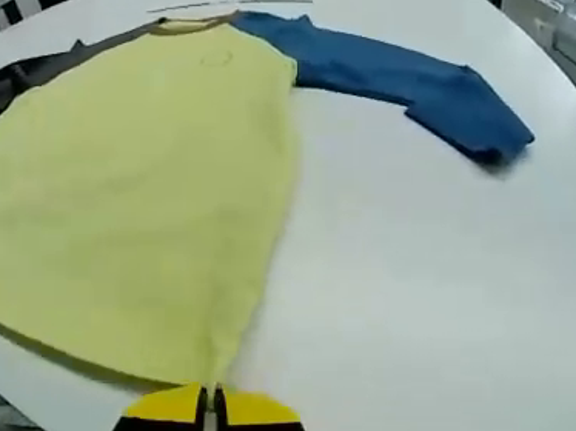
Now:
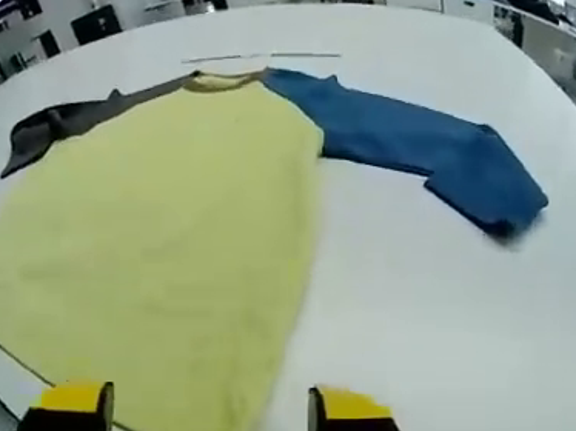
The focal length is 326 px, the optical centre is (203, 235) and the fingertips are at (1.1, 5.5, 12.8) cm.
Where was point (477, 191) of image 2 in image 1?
[461, 122]
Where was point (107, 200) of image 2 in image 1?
[70, 141]
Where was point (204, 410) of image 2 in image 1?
[177, 342]
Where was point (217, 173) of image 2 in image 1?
[186, 105]
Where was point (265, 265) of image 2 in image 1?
[241, 189]
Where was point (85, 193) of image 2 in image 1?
[47, 137]
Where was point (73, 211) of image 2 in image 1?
[34, 156]
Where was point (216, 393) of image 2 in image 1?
[190, 324]
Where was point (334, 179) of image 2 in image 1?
[310, 106]
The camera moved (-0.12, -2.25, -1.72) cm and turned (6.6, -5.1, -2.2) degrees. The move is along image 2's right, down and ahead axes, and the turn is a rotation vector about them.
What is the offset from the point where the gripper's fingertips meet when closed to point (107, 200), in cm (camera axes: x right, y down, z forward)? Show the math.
In image 1: (70, 141)
Lens distortion: too large to triangulate
Depth by eye ~ 28.7 cm
Right of the camera ~ -8.8 cm
Down from the camera ~ -3.2 cm
From the fingertips = (right, down, depth) - fingertips = (-8.8, -3.2, 28.7) - (1.1, 5.5, 12.8) = (-9.9, -8.7, 15.9) cm
Is that point where the fingertips would close? no
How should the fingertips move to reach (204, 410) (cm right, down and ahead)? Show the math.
In image 1: (177, 342)
Lens distortion: too large to triangulate
Depth by eye ~ 14.6 cm
Right of the camera ~ 0.0 cm
Down from the camera ~ 8.7 cm
From the fingertips = (right, down, depth) - fingertips = (0.0, 8.7, 14.6) - (1.1, 5.5, 12.8) = (-1.1, 3.2, 1.8) cm
Is that point where the fingertips would close? no
